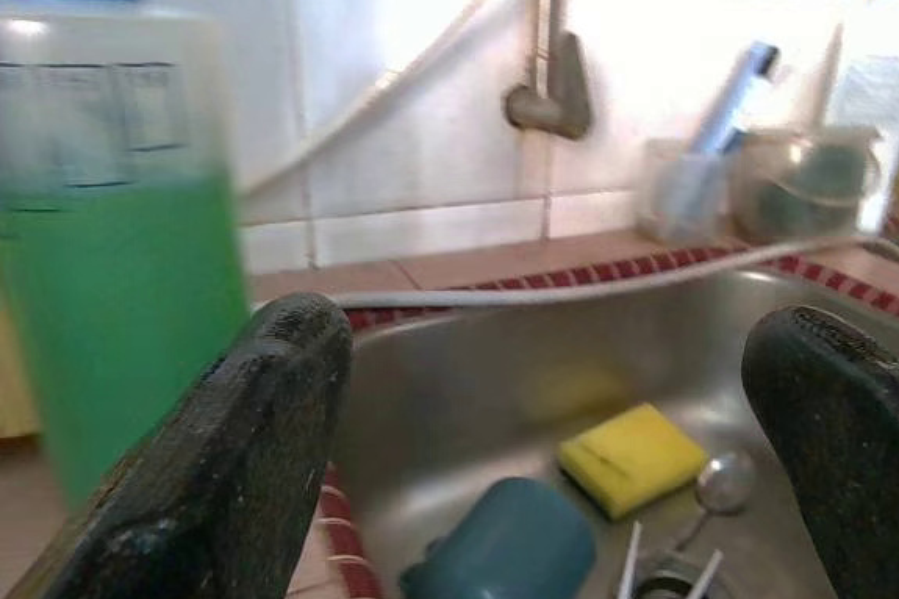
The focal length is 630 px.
Planning a pinch grasp: is the yellow sponge narrower than the 90 millimetres finger gap? True or false?
true

Which lies at the greater depth: the cup or the yellow sponge?
That's the yellow sponge.

What's the as-the-crow-flies distance from the spoon at pixel x=724, y=485 to the yellow sponge at pixel x=633, y=457?
I'd say 74 millimetres.

